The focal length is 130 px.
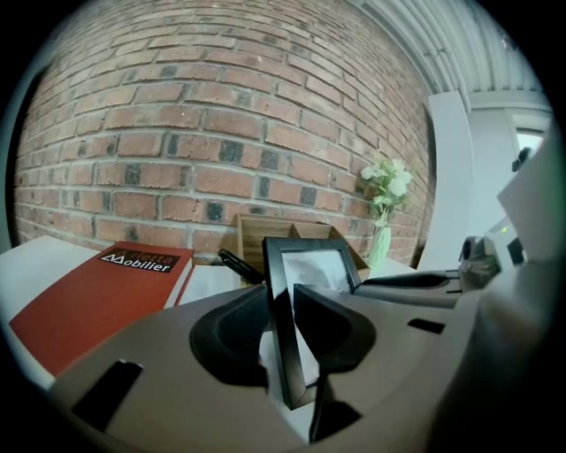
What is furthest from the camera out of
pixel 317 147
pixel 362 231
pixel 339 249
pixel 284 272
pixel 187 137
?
pixel 362 231

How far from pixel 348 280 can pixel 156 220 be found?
1.051ft

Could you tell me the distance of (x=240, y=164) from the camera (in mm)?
232

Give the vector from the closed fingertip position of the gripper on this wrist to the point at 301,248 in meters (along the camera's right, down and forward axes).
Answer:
(0.012, -0.028, 0.023)

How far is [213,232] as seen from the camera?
0.24 meters

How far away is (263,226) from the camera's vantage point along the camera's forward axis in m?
0.21

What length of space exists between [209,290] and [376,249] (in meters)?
0.43

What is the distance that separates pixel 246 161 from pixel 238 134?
54 mm

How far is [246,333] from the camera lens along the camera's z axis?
2.64 inches

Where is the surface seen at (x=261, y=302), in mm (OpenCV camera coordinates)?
(-14, 55, 84)

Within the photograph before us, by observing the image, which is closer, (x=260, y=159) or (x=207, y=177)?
(x=207, y=177)

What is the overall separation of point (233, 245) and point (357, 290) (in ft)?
0.74

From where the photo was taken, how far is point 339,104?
27.2 centimetres

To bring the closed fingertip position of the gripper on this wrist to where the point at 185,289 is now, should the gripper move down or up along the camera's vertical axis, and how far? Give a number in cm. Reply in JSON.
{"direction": "down", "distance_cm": 4.6}

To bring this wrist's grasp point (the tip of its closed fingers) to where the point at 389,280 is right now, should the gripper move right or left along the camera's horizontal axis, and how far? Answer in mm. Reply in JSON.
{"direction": "right", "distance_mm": 92}

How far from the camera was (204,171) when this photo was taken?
212 millimetres

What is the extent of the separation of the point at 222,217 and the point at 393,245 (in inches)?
27.67

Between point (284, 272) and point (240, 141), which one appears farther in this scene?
point (240, 141)

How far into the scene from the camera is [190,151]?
195mm

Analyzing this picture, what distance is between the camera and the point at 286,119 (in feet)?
0.79

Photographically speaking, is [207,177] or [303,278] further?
[207,177]

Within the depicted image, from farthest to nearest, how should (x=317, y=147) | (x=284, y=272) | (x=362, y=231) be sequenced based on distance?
(x=362, y=231) → (x=317, y=147) → (x=284, y=272)

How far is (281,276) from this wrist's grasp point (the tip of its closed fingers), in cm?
1.1

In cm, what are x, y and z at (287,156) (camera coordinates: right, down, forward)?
(1.4, -14.0, 25.9)

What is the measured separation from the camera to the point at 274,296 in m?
0.11

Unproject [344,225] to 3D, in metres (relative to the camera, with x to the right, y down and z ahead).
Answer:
(0.179, 0.005, 0.355)

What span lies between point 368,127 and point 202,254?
0.57 meters
